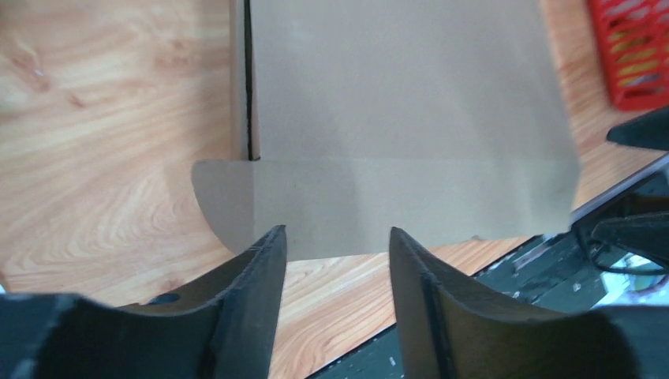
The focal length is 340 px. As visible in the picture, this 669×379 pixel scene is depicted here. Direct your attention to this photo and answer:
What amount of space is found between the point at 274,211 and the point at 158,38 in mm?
166

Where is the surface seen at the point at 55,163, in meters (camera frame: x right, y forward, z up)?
(-0.186, 0.220, 0.019)

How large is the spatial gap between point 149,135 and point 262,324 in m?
0.193

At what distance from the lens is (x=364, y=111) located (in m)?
0.208

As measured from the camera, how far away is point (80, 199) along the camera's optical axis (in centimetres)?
22.5

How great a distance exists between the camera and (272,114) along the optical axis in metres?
0.187

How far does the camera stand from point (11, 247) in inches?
8.30

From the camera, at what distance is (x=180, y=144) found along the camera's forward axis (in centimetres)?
24.8

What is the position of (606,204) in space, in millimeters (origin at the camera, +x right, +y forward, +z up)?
(335, 425, -14)

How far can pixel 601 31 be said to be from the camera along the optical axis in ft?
1.352

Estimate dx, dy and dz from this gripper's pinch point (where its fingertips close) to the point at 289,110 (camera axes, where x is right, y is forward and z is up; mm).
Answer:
(-27, 41, 64)

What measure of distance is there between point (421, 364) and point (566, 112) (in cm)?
26.7

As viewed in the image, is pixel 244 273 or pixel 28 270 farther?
pixel 28 270

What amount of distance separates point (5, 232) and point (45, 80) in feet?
0.326

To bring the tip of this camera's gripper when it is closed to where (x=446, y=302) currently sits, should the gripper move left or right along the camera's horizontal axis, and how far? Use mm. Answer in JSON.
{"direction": "right", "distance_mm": 25}

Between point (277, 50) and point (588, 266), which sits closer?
point (277, 50)

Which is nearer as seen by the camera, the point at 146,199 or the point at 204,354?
the point at 204,354

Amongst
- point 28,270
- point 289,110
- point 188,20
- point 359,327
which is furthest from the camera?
point 359,327

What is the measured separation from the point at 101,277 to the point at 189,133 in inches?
4.55

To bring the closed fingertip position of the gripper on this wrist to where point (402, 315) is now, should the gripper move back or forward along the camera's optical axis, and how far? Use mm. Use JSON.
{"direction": "back", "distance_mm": 27}

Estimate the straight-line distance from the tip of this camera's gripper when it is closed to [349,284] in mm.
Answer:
161

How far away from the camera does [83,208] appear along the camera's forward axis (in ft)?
0.739

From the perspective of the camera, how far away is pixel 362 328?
0.987ft

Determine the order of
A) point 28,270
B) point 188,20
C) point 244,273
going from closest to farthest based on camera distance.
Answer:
point 244,273
point 28,270
point 188,20

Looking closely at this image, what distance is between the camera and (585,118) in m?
0.420

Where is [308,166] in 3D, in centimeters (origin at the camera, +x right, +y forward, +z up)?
(-1.8, 19.0, 1.5)
